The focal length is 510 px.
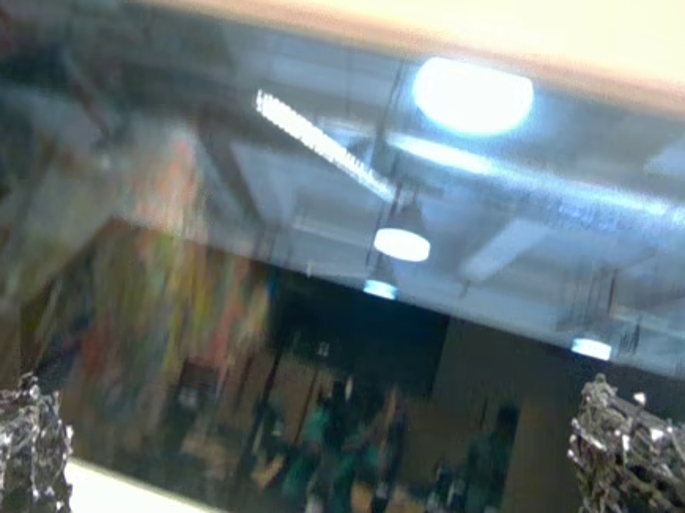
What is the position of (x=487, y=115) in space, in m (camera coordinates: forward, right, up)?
(1.146, 0.317, 0.310)

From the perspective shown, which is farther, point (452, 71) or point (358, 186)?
point (358, 186)

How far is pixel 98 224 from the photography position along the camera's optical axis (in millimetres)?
1097

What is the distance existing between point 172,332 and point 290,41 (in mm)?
734

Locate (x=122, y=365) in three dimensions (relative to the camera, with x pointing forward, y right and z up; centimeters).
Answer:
(102.1, -45.4, -22.5)

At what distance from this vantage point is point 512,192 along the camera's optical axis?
115.9 centimetres

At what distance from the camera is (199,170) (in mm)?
1167

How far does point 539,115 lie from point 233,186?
2.251 feet

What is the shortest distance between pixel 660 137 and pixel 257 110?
859 mm

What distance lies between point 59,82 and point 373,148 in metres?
0.771

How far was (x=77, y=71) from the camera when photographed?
47.09 inches

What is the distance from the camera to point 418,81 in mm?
1177

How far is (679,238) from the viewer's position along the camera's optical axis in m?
1.073

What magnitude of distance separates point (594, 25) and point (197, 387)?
39.96 inches

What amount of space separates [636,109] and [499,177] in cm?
28.3

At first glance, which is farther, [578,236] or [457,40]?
[578,236]

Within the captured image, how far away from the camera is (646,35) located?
3.023 feet

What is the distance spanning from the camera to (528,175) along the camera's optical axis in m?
1.157

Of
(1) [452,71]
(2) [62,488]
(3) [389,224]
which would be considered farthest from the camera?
(3) [389,224]

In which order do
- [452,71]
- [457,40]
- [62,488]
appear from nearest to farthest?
[62,488] → [457,40] → [452,71]

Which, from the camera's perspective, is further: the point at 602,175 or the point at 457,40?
the point at 602,175

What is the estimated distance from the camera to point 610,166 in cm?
112.1

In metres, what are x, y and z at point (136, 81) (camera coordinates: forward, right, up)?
(1.203, -0.499, 0.425)
